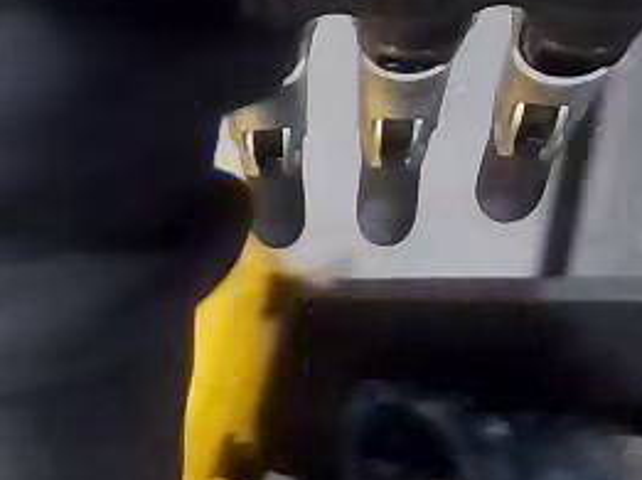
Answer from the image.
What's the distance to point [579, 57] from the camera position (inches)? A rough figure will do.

5 inches.

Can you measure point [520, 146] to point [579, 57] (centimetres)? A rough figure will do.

Close to 4 centimetres.

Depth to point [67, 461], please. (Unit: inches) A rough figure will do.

Looks like 2 inches.

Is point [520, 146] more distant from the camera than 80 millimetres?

Yep

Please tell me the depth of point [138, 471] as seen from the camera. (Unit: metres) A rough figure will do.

Estimated at 0.06 metres.

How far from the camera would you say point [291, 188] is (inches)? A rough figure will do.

Its depth is about 6 inches.

